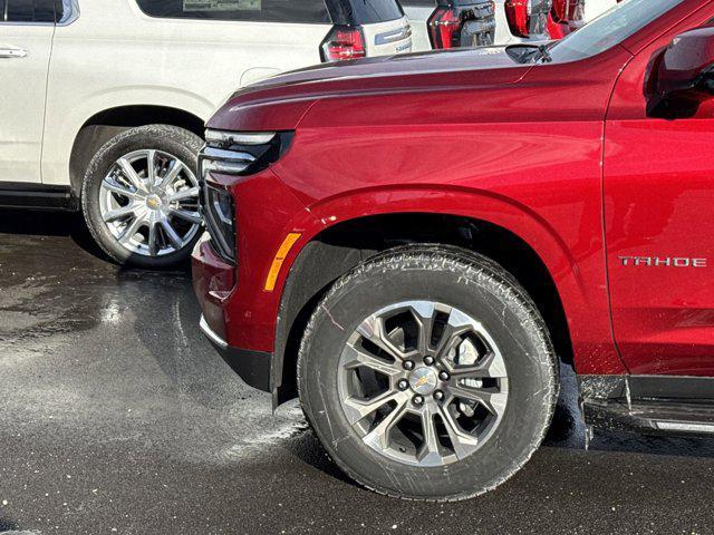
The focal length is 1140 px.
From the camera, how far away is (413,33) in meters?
8.88

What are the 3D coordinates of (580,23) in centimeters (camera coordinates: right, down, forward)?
(186, -202, 943)

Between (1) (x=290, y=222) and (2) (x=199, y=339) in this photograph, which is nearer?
(1) (x=290, y=222)

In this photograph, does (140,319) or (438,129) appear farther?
(140,319)

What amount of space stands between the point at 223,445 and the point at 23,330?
1.83 m

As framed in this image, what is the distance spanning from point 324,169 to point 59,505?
147 centimetres

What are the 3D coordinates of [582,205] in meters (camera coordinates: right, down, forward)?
(0.69, -0.19, 3.47)

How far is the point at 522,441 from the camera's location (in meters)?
3.74

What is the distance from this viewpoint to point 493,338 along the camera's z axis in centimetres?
368

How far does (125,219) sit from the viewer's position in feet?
22.5

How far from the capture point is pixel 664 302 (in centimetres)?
352

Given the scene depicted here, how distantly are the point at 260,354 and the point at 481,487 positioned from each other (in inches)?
34.5

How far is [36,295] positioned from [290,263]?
2962 mm

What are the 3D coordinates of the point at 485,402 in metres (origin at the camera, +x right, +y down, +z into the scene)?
(0.42, 0.45, 3.75)

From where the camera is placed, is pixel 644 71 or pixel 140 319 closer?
pixel 644 71

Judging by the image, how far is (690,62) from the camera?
325cm

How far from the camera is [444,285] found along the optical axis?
12.0ft

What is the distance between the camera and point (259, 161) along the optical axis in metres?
3.84

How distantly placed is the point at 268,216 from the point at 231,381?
151 cm

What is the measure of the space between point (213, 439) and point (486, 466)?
1.21 m

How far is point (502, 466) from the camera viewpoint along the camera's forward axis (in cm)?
377
